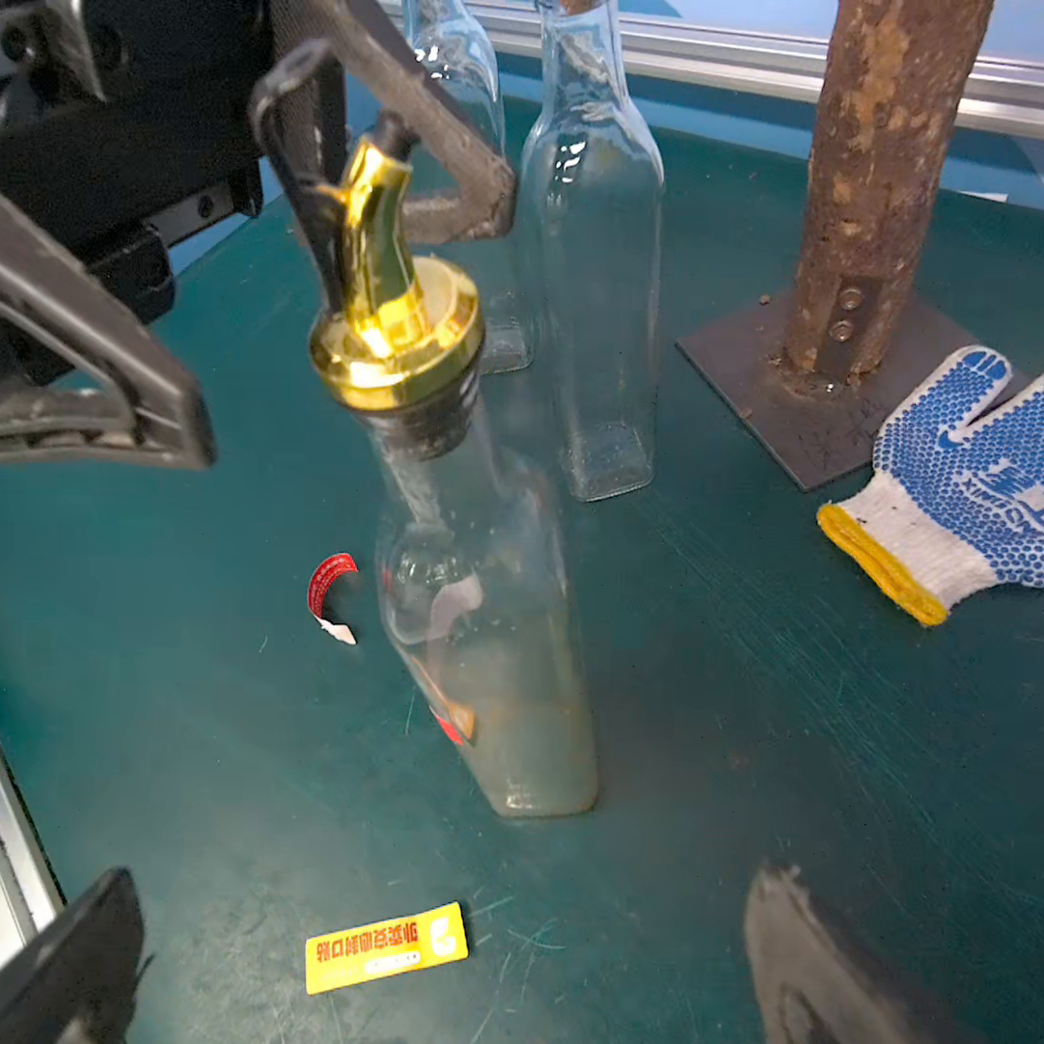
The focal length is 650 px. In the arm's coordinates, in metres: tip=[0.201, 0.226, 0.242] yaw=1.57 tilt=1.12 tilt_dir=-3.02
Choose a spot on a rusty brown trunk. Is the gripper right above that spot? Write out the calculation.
Rusty brown trunk: at (901, 50)
Spot straight below the gripper: (557, 1014)
Offset right in the picture: about 0.184 m
Offset up in the picture: about 0.293 m
Picture right, in the arm's axes = (cos(yaw), sin(yaw)) = (cos(1.57), sin(1.57)) = (0.001, 1.000)
Picture up, in the arm's axes = (-sin(yaw), cos(yaw)) = (-1.000, 0.001)
Move = offset right * picture right + offset up * picture up = 0.184 * (0.001, 1.000) + 0.293 * (-1.000, 0.001) = (-0.293, 0.184) m
Goal = tip + move = (0.201, 0.226) + (-0.293, 0.184) = (-0.092, 0.410) m
Distance to move = sqrt((-0.293)^2 + 0.184^2) = 0.346 m
Lined up (within 0.02 m)? 0.346 >= 0.02, so no
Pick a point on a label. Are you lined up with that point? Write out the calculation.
Label: at (361, 954)
Spot straight below the gripper: (557, 1014)
Offset right in the picture: about -0.090 m
Offset up in the picture: about 0.022 m
Picture right, in the arm's axes = (cos(yaw), sin(yaw)) = (cos(1.57), sin(1.57)) = (0.001, 1.000)
Picture up, in the arm's axes = (-sin(yaw), cos(yaw)) = (-1.000, 0.001)
Move = offset right * picture right + offset up * picture up = -0.090 * (0.001, 1.000) + 0.022 * (-1.000, 0.001) = (-0.022, -0.090) m
Goal = tip + move = (0.201, 0.226) + (-0.022, -0.090) = (0.179, 0.136) m
Distance to move = sqrt((-0.022)^2 + (-0.090)^2) = 0.093 m
Lined up (within 0.02 m)? 0.093 >= 0.02, so no
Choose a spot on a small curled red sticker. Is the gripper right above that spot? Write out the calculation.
Small curled red sticker: at (335, 568)
Spot straight below the gripper: (557, 1014)
Offset right in the picture: about -0.120 m
Offset up in the picture: about 0.226 m
Picture right, in the arm's axes = (cos(yaw), sin(yaw)) = (cos(1.57), sin(1.57)) = (0.001, 1.000)
Picture up, in the arm's axes = (-sin(yaw), cos(yaw)) = (-1.000, 0.001)
Move = offset right * picture right + offset up * picture up = -0.120 * (0.001, 1.000) + 0.226 * (-1.000, 0.001) = (-0.226, -0.120) m
Goal = tip + move = (0.201, 0.226) + (-0.226, -0.120) = (-0.025, 0.106) m
Distance to move = sqrt((-0.226)^2 + (-0.120)^2) = 0.256 m
Lined up (within 0.02 m)? 0.256 >= 0.02, so no
